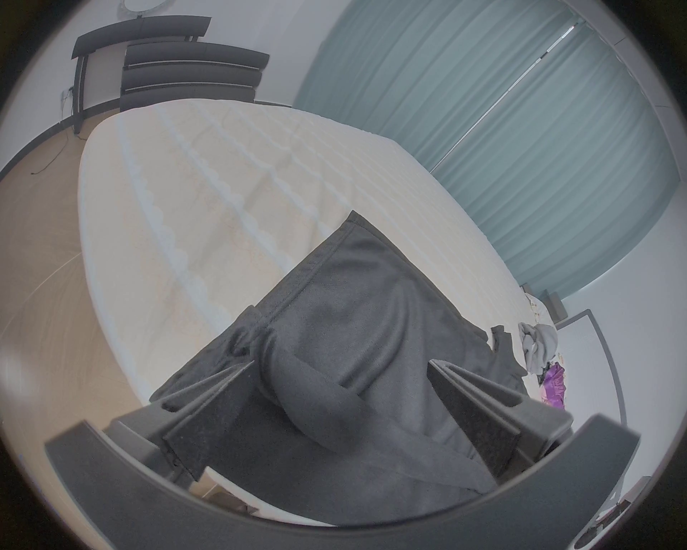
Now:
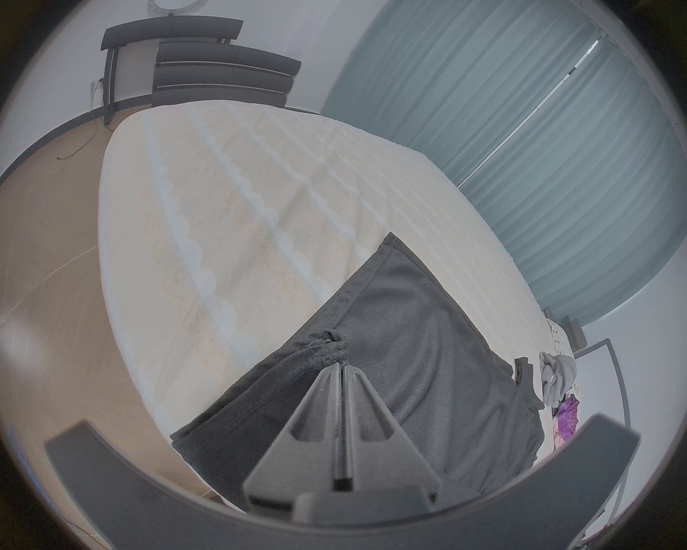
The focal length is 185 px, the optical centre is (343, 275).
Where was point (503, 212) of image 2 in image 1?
[476, 193]
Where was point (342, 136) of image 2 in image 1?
[309, 126]
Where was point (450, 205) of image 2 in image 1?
[420, 187]
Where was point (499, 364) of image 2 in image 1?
[472, 330]
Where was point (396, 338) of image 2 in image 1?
[360, 303]
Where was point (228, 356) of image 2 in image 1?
[201, 324]
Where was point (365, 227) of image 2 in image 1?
[329, 207]
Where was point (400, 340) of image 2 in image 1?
[364, 305]
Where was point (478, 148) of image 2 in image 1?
[449, 132]
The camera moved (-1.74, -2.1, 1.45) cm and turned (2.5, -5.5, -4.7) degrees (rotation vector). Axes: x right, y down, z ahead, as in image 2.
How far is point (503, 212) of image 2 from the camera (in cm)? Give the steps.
Same point in image 1: (476, 193)
Lens distortion: too large to triangulate
Depth ~ 106.5 cm
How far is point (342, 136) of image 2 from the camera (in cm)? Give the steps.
Same point in image 1: (309, 126)
Lens distortion: too large to triangulate
Depth ~ 40.8 cm
